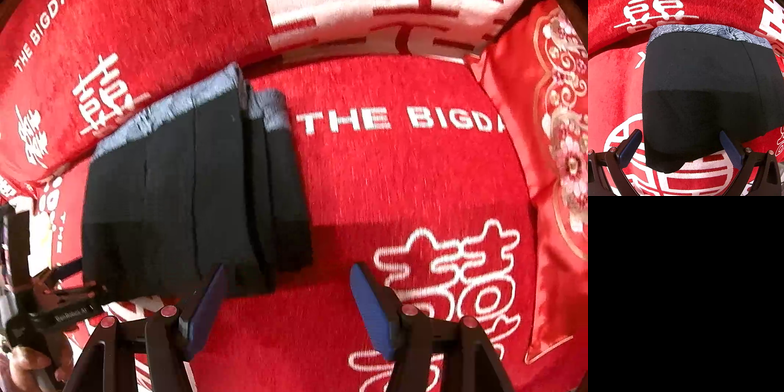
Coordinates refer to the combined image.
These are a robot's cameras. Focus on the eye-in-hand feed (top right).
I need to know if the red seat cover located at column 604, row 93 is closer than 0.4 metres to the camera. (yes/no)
yes
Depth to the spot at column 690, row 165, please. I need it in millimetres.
It's about 135 millimetres away.
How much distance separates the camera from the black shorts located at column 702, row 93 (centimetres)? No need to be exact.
I'd say 10 centimetres.
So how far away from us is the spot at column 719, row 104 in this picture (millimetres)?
The spot at column 719, row 104 sits about 103 millimetres away.
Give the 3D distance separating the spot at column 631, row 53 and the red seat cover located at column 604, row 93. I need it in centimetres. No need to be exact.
Approximately 14 centimetres.
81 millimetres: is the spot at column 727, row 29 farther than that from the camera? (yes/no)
yes
